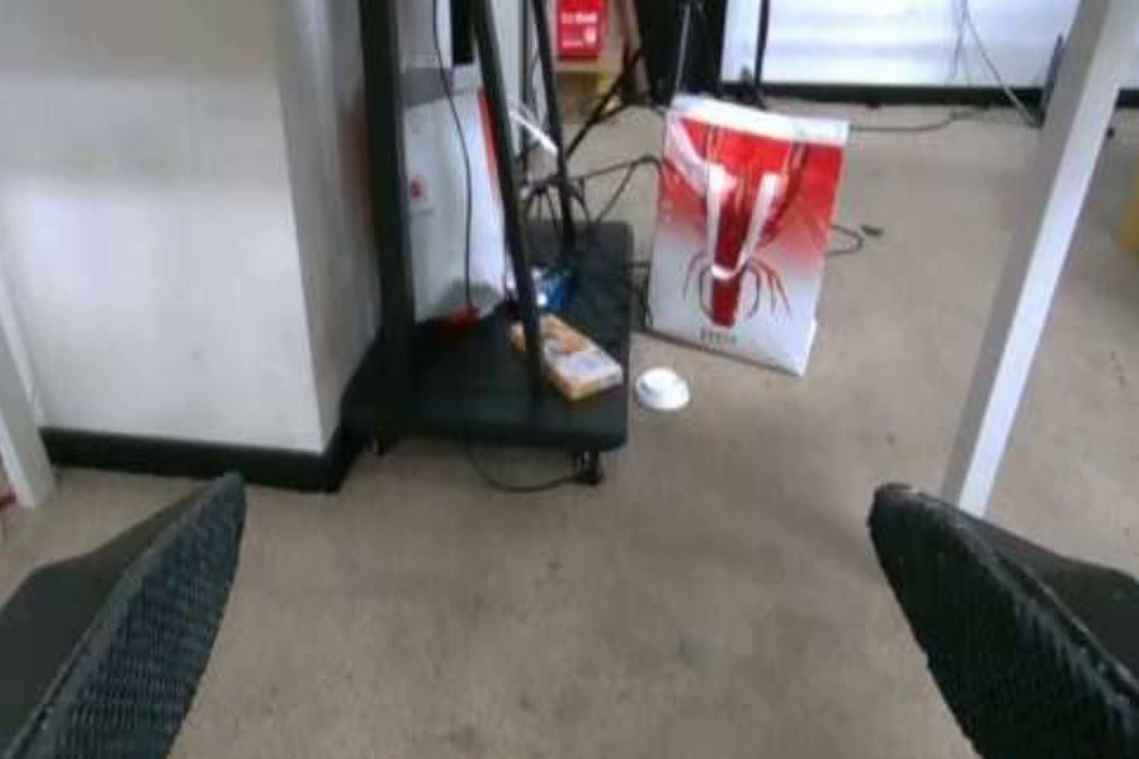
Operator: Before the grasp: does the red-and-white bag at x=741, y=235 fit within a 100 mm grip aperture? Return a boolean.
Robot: false
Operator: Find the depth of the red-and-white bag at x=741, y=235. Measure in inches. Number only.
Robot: 49.6
